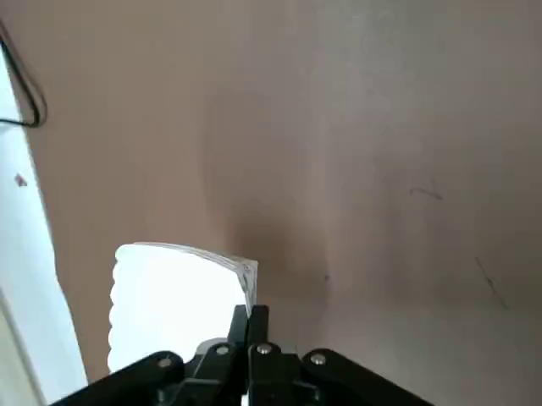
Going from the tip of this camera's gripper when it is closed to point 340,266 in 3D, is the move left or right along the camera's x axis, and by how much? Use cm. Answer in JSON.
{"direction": "right", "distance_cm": 6.1}

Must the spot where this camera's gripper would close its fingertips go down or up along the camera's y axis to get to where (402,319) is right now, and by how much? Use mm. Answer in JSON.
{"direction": "down", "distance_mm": 31}

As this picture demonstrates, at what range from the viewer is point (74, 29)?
0.29 m

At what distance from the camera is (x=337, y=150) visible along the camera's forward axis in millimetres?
237

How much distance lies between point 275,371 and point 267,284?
0.18 metres

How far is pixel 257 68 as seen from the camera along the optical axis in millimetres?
244

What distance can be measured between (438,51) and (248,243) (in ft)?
0.63

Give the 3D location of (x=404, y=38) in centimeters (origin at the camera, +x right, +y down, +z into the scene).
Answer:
(8.5, -10.6, 20.8)

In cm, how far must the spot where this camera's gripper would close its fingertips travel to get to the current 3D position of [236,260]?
4.0

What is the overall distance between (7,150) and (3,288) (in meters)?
0.18

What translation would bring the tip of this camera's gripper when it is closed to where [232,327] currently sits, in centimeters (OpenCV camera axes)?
(-0.7, -0.7, -2.9)

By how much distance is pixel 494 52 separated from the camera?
0.19 meters

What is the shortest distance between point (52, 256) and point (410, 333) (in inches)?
14.53

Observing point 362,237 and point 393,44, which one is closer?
point 393,44

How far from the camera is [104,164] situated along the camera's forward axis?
31.2 centimetres

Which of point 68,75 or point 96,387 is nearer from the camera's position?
point 96,387

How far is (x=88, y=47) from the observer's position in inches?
11.51

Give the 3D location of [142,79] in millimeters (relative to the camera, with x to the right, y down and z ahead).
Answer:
(-111, -108, 280)

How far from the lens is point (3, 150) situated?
0.35 m

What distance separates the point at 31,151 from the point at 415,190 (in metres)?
0.37

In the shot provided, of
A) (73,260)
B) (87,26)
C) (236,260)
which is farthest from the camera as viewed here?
(73,260)

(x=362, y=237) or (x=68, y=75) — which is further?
(x=68, y=75)

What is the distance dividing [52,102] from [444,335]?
0.40 meters

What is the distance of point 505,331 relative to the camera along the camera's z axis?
0.728ft

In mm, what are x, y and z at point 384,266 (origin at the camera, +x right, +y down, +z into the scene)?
(83, 45, 241)

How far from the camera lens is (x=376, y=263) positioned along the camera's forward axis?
0.24 meters

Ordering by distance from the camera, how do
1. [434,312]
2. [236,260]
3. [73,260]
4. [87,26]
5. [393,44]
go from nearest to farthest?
[236,260] < [393,44] < [434,312] < [87,26] < [73,260]
